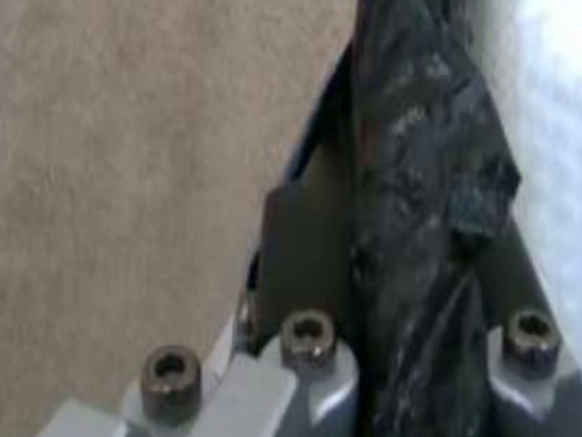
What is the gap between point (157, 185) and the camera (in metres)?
0.545

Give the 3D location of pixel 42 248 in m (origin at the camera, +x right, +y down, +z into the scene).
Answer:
(-0.180, 0.016, 0.508)

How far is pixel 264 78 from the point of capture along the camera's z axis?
0.600 metres

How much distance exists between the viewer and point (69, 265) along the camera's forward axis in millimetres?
509

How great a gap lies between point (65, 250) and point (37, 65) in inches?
4.66

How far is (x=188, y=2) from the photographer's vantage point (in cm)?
60.0

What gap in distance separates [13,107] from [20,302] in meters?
0.116

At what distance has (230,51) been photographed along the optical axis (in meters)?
0.598

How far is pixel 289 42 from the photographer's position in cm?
61.9

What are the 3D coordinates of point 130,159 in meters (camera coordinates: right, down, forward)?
(-0.126, -0.035, 0.545)

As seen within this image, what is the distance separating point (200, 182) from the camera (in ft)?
1.825

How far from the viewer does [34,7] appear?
0.559 meters

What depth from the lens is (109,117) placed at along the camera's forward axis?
0.550 meters

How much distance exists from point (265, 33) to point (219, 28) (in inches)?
1.66

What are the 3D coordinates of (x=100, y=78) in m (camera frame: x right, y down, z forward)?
(-0.153, -0.086, 0.557)
